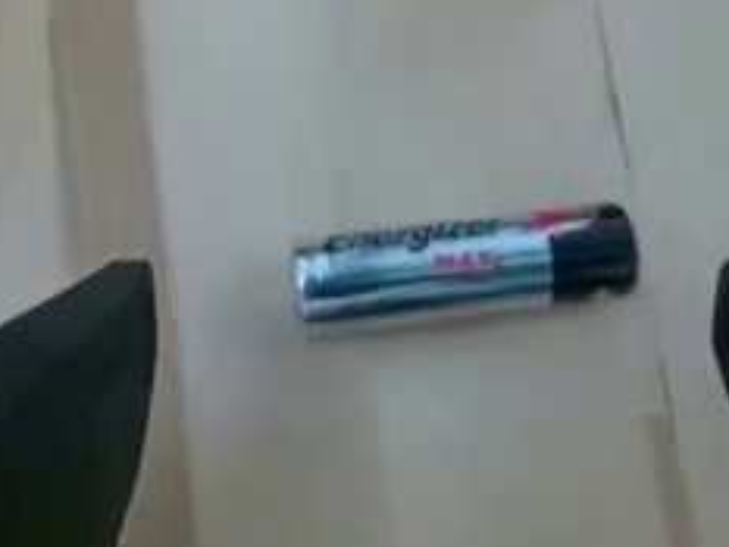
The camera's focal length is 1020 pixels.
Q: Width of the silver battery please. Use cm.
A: 1.3 centimetres
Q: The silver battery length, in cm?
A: 5.0 centimetres
